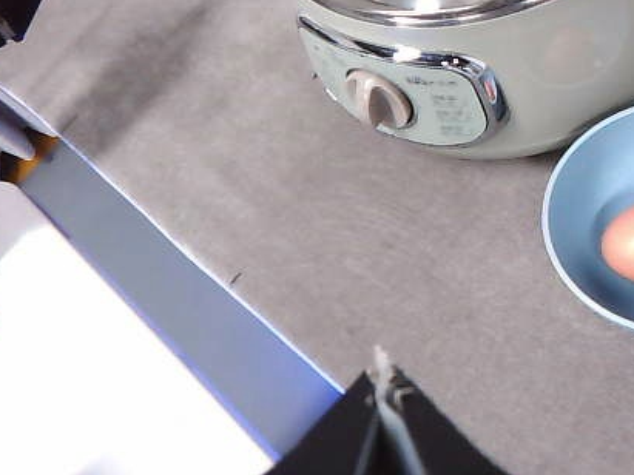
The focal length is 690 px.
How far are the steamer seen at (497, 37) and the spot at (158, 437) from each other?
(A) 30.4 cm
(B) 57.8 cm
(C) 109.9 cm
(A)

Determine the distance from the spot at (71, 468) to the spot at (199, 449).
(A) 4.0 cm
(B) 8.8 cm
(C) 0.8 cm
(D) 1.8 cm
(B)

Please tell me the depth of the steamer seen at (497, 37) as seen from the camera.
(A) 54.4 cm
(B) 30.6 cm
(B)

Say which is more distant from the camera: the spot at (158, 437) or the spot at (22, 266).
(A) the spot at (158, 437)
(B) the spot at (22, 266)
(B)

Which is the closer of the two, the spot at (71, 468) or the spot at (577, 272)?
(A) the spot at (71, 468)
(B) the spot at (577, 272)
(B)

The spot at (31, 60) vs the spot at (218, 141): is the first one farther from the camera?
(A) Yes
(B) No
(A)

